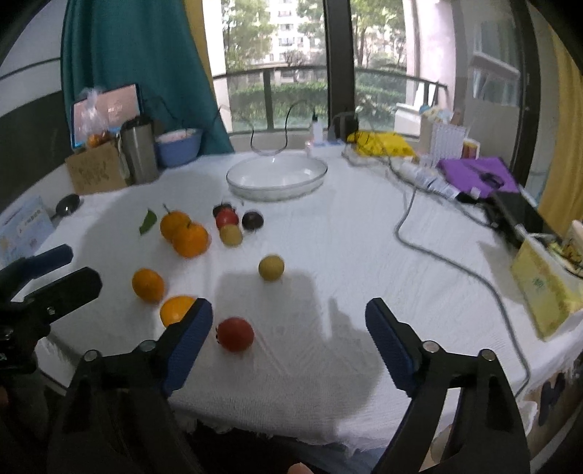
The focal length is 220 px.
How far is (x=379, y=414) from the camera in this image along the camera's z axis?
107 millimetres

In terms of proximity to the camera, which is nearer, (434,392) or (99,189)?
(434,392)

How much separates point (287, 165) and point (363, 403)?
1.364ft

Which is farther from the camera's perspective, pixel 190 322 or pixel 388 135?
pixel 388 135

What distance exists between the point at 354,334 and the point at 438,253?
0.483 ft

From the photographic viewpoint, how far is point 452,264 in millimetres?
202

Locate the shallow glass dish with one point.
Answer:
(277, 179)

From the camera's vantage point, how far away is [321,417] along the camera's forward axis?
11.1 centimetres

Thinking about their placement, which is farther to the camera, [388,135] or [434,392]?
[388,135]

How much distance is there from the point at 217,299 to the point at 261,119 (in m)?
2.02

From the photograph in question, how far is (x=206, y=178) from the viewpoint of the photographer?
44.5cm

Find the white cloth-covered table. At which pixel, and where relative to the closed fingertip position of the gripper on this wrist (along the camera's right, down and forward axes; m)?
(328,237), offset (0.046, -0.037, 0.132)

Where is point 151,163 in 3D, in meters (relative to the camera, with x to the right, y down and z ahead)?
(-0.325, -0.178, 0.438)

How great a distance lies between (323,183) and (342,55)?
1.420ft

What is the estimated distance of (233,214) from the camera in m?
0.28

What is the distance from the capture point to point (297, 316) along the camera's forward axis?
0.18m

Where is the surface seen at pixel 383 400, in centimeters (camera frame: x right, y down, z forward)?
(6.6, 11.2, 11.4)

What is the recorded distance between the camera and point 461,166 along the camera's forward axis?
1.119ft

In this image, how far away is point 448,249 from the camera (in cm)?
22.1
